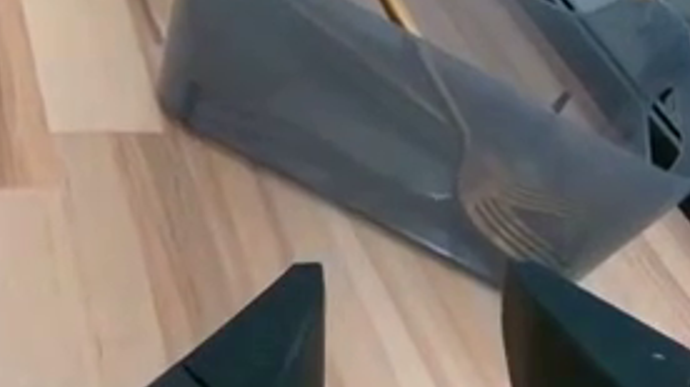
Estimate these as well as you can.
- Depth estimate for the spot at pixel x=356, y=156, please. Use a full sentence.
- The estimated depth of the spot at pixel x=356, y=156 from the camera is 28.8 cm.
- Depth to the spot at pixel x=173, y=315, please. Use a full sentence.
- The spot at pixel x=173, y=315 lies at roughly 24.7 cm from the camera.
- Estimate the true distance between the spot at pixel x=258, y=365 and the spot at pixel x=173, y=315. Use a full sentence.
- The estimated distance from the spot at pixel x=173, y=315 to the spot at pixel x=258, y=365 is 17.9 cm.
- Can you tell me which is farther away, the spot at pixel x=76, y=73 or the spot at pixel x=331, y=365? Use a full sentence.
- In this photo, of the spot at pixel x=76, y=73 and the spot at pixel x=331, y=365, the more distant one is the spot at pixel x=76, y=73.
